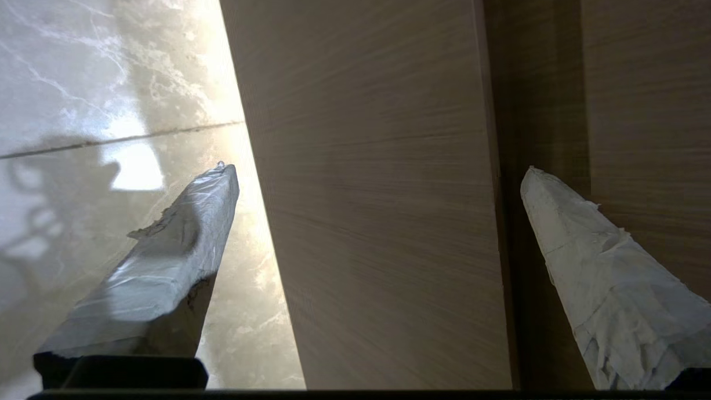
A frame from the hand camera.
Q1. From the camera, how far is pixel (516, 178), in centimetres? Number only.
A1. 12.9

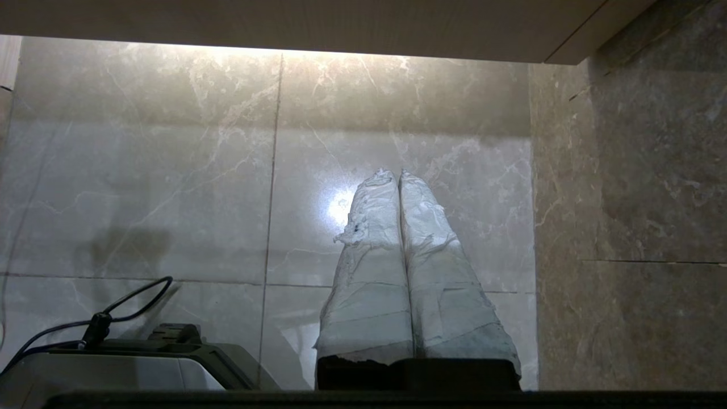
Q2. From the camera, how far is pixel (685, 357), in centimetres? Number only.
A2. 42.6

